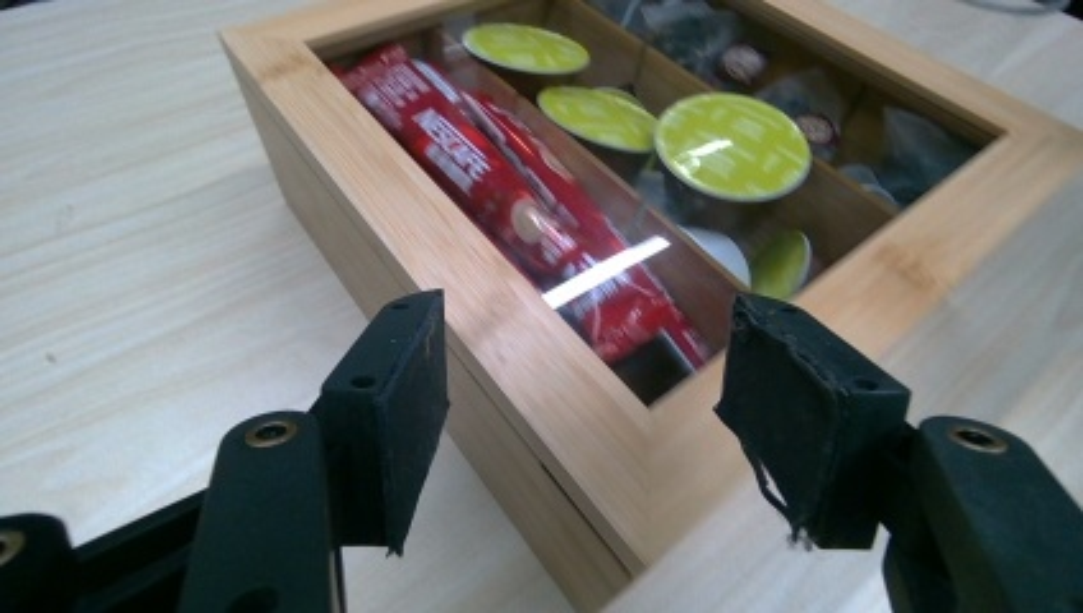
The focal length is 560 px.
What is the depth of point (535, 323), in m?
0.136
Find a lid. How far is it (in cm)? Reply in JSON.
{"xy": [731, 146], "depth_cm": 19.1}
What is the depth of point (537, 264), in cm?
16.2
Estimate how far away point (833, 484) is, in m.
0.072
